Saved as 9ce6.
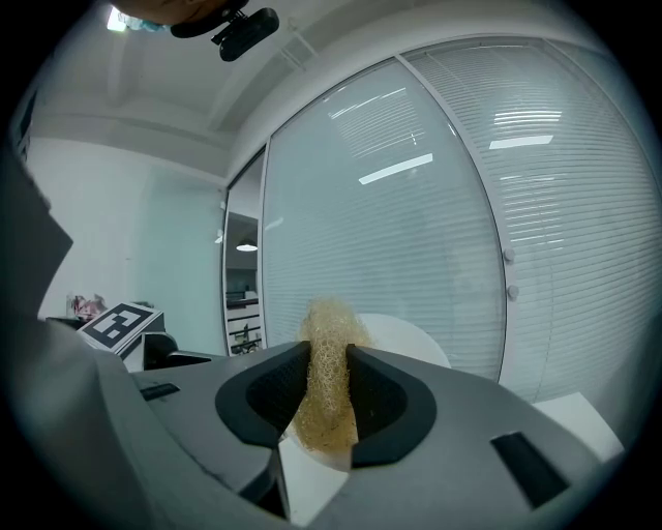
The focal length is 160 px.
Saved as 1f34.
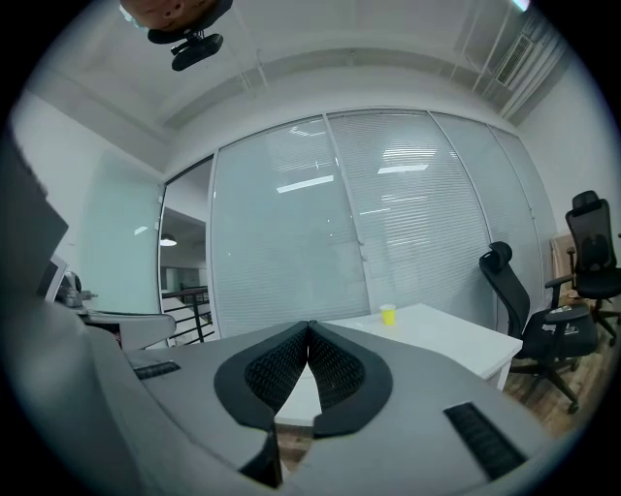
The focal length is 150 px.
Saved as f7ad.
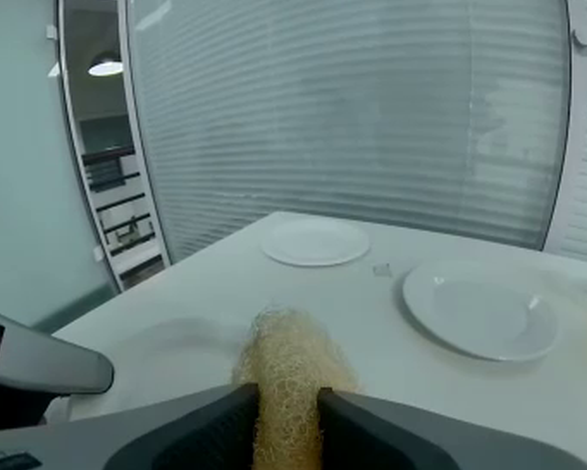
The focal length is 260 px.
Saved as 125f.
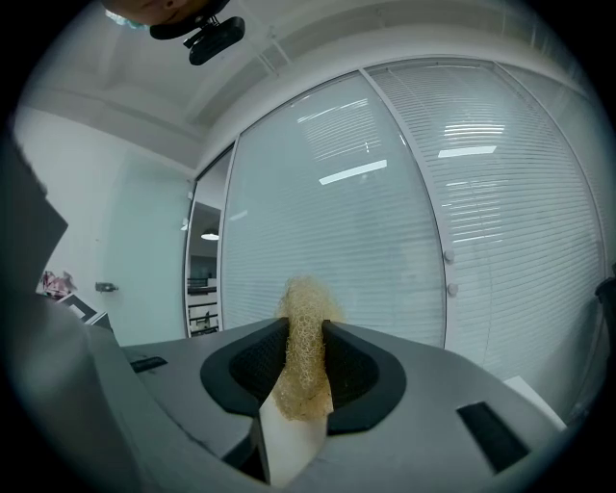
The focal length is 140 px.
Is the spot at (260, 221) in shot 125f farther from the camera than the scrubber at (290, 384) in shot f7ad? yes
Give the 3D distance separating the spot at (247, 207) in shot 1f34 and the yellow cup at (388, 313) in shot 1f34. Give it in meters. 1.079
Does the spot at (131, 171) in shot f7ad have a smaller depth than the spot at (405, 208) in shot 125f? no
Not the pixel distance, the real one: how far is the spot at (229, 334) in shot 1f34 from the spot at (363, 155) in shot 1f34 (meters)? 1.623
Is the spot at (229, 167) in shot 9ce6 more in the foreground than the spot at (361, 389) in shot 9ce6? no
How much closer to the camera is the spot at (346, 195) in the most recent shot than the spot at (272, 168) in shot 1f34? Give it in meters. 0.531
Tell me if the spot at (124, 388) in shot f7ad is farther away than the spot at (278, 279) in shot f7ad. no
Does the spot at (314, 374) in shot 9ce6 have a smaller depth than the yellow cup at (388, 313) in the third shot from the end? yes
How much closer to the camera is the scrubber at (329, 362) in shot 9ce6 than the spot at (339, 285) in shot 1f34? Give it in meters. 0.726
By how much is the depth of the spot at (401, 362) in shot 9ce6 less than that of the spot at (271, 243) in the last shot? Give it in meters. 0.572
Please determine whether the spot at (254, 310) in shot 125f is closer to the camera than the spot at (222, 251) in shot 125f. yes
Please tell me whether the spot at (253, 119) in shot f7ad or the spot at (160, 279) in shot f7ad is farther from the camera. spot at (253, 119) in shot f7ad
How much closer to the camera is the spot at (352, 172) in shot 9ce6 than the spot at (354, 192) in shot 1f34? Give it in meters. 0.317
